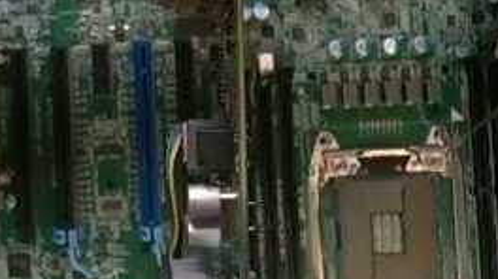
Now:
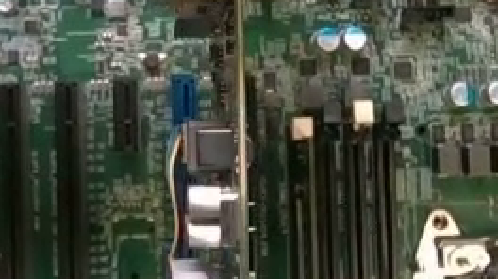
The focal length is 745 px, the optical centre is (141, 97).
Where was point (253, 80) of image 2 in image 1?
[191, 43]
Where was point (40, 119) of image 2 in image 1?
[40, 75]
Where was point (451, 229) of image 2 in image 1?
[333, 145]
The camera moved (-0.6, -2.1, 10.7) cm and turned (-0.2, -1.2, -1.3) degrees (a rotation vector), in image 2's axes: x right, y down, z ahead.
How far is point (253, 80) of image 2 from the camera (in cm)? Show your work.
Match in image 1: (191, 43)
Lens distortion: small
Corrected for the turn = (191, 43) rotated by (0.2, 1.2, 1.3) degrees = (208, 42)
Parallax in x = 208 - 253 = -45 px
Pixels from centre = 208 - 141 = 67 px
Depth = (focal length * move right - pixels from centre * move ahead) / parallax = (745 * (-0.6) - 67 * 10.7) / (-45) = (-447 - 716.9) / (-45) = -1163.9 / (-45) = 25.9 cm
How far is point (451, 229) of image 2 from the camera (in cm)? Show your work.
Match in image 1: (333, 145)
Lens distortion: small
Corrected for the turn = (333, 145) rotated by (0.2, 1.2, 1.3) degrees = (349, 147)
Parallax in x = 349 - 451 = -102 px
Pixels from centre = 349 - 141 = 208 px
Depth = (focal length * move right - pixels from centre * move ahead) / parallax = (745 * (-0.6) - 208 * 10.7) / (-102) = (-447 - 2225.6) / (-102) = -2672.6 / (-102) = 26.2 cm
